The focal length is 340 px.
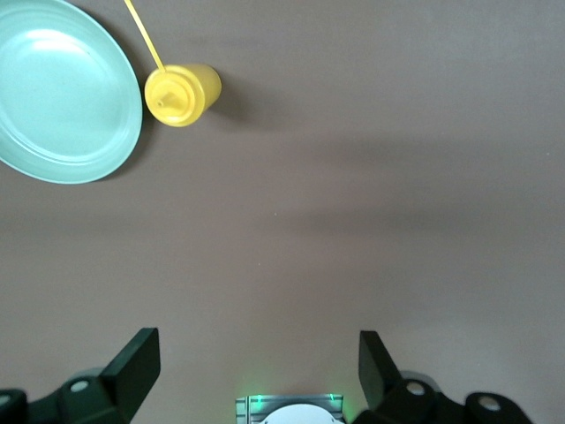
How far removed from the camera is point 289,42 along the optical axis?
385 mm

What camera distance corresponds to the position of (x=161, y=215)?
0.463 metres

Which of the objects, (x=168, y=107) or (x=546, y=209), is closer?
(x=168, y=107)

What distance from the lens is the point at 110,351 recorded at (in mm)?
552

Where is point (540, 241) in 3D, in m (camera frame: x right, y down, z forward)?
(0.390, 0.043, 0.515)

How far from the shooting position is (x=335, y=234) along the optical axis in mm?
489

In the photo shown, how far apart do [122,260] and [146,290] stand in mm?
59

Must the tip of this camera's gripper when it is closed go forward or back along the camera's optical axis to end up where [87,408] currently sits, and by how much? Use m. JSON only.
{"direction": "back", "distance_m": 0.069}

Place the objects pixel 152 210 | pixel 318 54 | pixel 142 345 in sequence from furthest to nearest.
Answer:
1. pixel 152 210
2. pixel 318 54
3. pixel 142 345

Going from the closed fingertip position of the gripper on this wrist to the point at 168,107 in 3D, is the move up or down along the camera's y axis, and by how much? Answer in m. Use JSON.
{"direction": "up", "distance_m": 0.142}

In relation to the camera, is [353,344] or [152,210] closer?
[152,210]

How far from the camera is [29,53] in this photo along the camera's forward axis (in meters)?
0.372

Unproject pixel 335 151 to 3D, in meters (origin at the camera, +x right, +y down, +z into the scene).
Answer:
(0.066, -0.079, 0.439)

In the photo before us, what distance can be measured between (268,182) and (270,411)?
44.1 cm

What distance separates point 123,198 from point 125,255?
0.088 metres

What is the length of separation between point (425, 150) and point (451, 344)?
35.7 cm

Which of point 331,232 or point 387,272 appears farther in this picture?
point 387,272

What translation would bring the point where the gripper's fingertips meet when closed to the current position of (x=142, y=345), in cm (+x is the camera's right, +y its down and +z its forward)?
(-4.5, -0.8, -3.1)

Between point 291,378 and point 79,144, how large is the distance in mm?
495

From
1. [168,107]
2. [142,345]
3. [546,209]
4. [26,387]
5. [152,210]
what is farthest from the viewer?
[26,387]

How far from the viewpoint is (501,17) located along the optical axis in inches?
15.29

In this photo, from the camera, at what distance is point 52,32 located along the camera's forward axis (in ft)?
1.197

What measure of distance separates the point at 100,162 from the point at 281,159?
8.74 inches

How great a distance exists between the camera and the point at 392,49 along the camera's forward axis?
0.394 m

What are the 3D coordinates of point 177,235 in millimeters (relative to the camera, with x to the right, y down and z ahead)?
(-150, 31, 476)

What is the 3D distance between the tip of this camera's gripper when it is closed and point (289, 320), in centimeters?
40.0

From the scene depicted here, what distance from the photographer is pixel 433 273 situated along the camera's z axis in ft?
1.728
